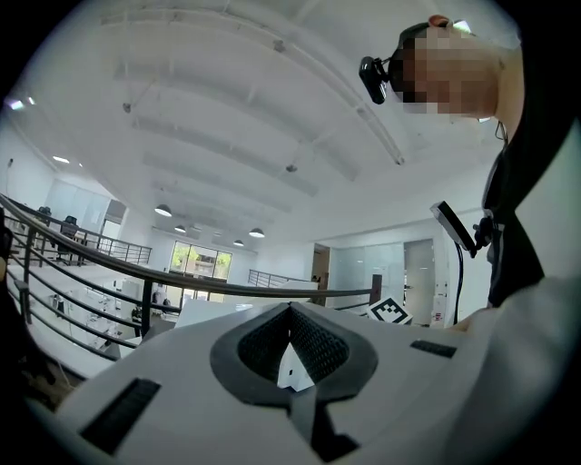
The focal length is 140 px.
Q: Who's closer to the camera, the spot at pixel (227, 114) or the spot at pixel (409, 282)?
A: It's the spot at pixel (227, 114).
Q: Quick one: how much further out is the spot at pixel (320, 209) than the spot at pixel (310, 172)?
A: I'd say 60 centimeters.
Q: What's the distance from my viewpoint to the spot at pixel (197, 265)?
A: It's roughly 626 centimeters from the lens.
Q: Tell me the distance from the viewpoint to the spot at pixel (299, 216).
A: The depth is 511 centimeters.
Q: Depth to the spot at pixel (192, 216), please.
A: 652 centimeters from the camera.
Q: What's the distance between the spot at pixel (299, 216) and the spot at pixel (227, 114)?
A: Looks like 382 centimeters.
